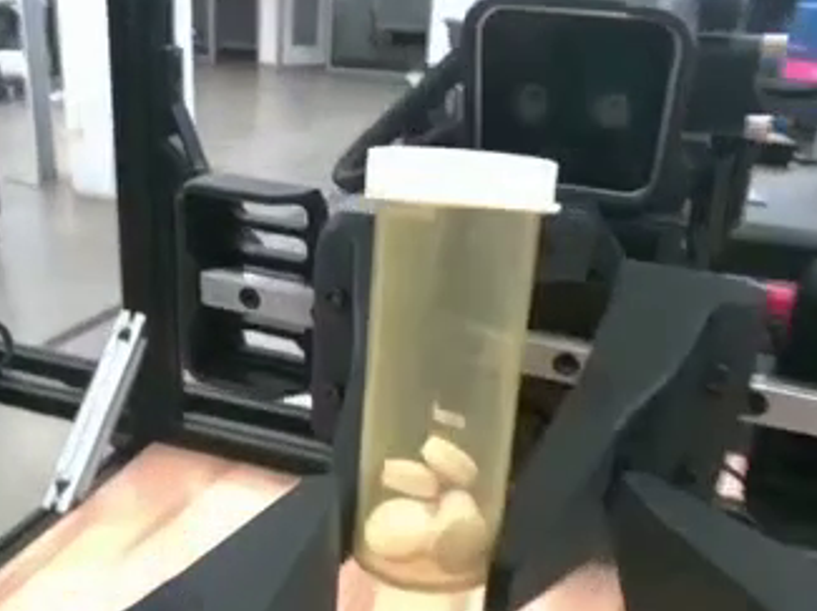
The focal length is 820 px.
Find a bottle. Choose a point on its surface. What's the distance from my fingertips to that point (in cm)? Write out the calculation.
Where the fingertips would meet: at (467, 503), depth ≈ 10.9 cm
Bottle: at (448, 385), depth ≈ 11.2 cm
Forward = object depth - fingertip depth = 11.2 - 10.9 = 0.3 cm
Right of the fingertips ≈ -0.2 cm
Down from the fingertips ≈ -1.6 cm
Straight-line distance = sqrt(forward^2 + right^2 + down^2) = sqrt(0.3^2 + (-0.2)^2 + (-1.6)^2) = 1.6 cm
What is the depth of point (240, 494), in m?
0.597
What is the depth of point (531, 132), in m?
0.188
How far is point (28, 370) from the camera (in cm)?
73.1
